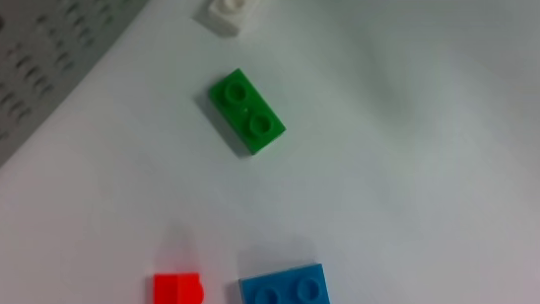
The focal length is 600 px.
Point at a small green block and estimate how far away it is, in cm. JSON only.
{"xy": [235, 97], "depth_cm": 23.4}
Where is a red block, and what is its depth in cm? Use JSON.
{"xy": [177, 292], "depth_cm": 20.9}
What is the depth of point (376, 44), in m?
0.258
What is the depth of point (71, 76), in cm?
20.6
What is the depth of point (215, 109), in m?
0.241
